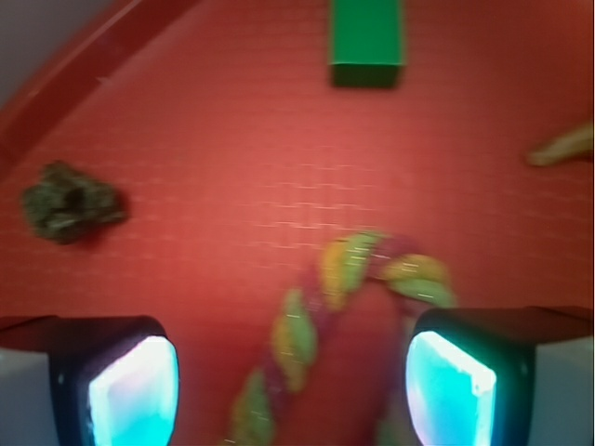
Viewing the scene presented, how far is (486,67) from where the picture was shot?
0.433 ft

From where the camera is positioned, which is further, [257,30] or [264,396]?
[257,30]

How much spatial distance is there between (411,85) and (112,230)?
0.152 metres

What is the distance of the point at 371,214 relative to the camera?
12.8 cm

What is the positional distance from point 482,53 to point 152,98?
0.159 meters

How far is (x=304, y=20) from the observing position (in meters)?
0.145

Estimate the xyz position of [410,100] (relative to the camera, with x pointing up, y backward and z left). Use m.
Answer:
(0.057, -0.134, -0.057)

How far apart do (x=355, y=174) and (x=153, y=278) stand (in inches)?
3.90

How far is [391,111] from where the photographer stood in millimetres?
134

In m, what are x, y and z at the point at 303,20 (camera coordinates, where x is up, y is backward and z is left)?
(0.101, -0.145, -0.010)

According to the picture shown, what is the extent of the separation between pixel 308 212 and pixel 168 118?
0.081m

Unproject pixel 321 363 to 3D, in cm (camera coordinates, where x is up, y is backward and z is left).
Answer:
(-5.3, -11.7, -1.5)

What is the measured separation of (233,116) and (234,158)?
2.1 cm

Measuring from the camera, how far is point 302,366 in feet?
0.378

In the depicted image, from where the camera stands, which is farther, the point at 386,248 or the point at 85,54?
the point at 85,54

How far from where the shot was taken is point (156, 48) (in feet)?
0.496

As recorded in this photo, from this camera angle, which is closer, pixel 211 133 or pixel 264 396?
pixel 264 396

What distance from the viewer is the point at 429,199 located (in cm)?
12.7

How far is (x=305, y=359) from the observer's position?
11.0 centimetres

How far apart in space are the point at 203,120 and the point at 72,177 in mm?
61

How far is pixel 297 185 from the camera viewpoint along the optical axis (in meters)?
0.133
